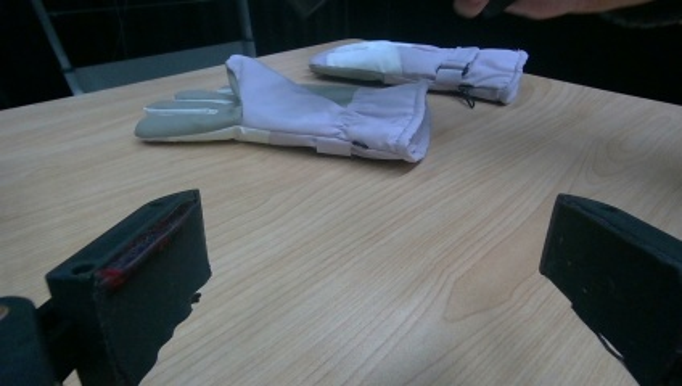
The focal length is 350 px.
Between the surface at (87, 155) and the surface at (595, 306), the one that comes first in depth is the surface at (595, 306).
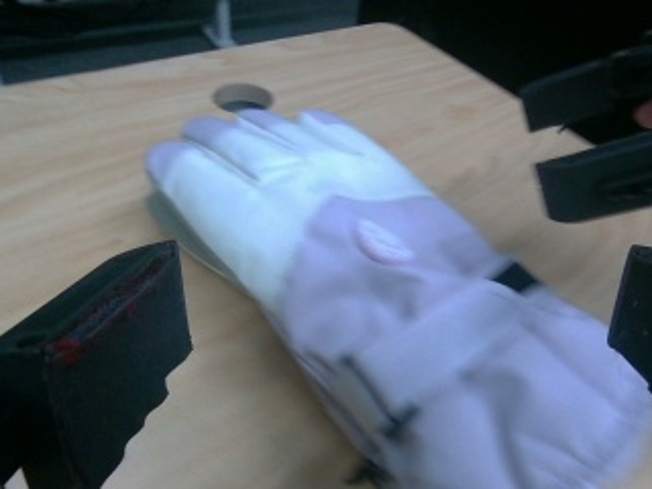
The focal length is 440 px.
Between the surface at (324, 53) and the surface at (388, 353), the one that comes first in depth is the surface at (388, 353).
